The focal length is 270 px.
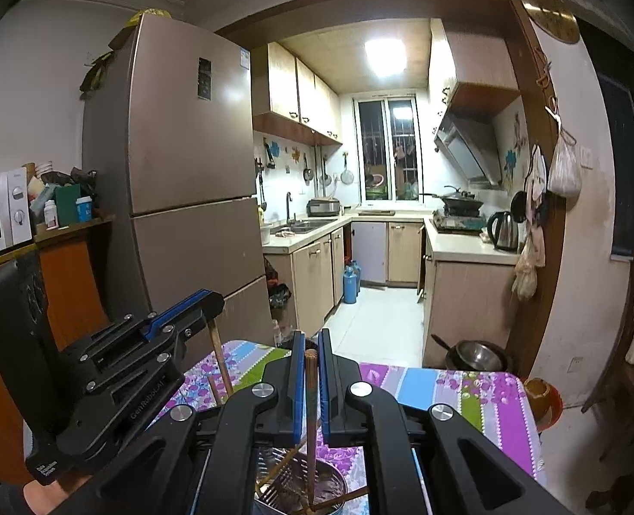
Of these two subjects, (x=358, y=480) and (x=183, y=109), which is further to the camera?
(x=183, y=109)

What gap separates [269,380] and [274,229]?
6.913ft

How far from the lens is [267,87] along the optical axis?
1488mm

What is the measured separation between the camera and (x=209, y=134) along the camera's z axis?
2.600 feet

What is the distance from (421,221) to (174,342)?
2701 millimetres

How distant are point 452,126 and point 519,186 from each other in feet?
2.277

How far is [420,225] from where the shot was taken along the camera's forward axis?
2.562 meters

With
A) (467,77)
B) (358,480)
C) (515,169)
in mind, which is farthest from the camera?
(515,169)

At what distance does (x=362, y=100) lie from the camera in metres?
2.860

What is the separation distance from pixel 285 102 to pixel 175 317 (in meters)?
1.936

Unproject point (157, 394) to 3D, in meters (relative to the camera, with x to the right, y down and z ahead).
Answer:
(-0.072, 0.062, 0.093)

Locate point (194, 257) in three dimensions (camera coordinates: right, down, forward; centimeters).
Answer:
(-39.1, -0.4, 79.2)

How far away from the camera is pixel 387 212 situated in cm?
287.9

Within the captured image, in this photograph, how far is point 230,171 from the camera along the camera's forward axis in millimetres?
908

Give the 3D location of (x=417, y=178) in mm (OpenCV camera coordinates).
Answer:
(1223, -974, 2994)

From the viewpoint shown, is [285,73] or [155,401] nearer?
[155,401]

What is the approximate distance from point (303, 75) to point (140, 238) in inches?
80.80

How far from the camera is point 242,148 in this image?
95.7 centimetres

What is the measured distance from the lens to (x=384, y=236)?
8.942 feet

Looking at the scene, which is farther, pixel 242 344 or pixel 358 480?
pixel 242 344

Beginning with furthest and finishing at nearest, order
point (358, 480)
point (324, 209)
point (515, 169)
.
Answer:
point (324, 209), point (515, 169), point (358, 480)

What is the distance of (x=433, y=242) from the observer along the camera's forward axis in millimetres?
1437

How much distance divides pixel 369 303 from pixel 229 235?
187.1cm
